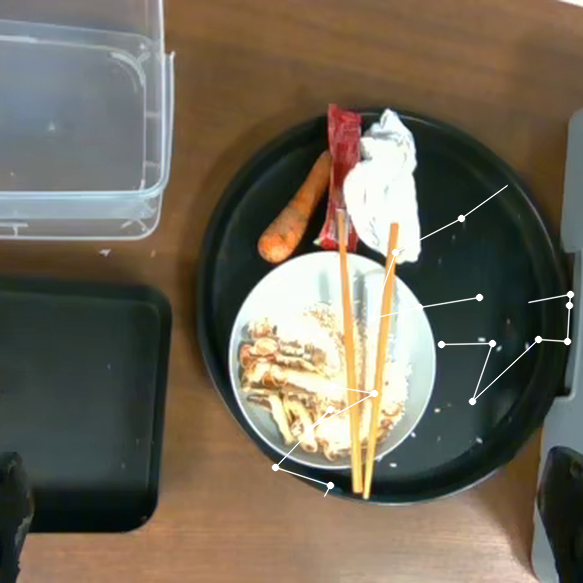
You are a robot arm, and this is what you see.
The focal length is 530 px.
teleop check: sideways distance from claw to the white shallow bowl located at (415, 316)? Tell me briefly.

Should be 11.5 centimetres to the right.

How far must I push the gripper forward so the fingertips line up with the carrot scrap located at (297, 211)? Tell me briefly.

Approx. 37.8 centimetres.

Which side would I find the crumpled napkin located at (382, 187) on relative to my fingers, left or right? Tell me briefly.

Right!

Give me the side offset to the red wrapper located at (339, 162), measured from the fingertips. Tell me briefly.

Maybe 4.5 centimetres to the right.

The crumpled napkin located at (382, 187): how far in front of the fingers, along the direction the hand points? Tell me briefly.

41.0 centimetres forward.

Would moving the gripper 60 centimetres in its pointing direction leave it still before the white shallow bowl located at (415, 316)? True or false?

False.

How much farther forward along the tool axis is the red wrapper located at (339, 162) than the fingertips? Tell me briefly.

40.8 centimetres ahead.

